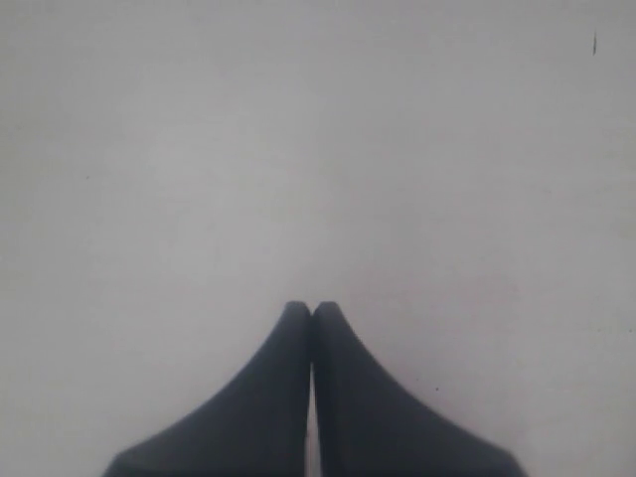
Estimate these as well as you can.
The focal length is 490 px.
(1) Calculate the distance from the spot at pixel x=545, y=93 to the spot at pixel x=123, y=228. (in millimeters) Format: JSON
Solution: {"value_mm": 314}
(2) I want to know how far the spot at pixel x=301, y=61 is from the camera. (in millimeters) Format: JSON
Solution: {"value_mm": 387}
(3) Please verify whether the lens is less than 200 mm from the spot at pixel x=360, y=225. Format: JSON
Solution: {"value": false}
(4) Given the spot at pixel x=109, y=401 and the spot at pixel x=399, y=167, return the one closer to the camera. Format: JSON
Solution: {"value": "spot at pixel x=109, y=401"}
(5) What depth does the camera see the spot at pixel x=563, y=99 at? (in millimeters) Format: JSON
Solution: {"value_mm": 359}
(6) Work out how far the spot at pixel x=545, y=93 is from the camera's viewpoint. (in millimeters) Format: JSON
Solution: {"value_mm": 362}
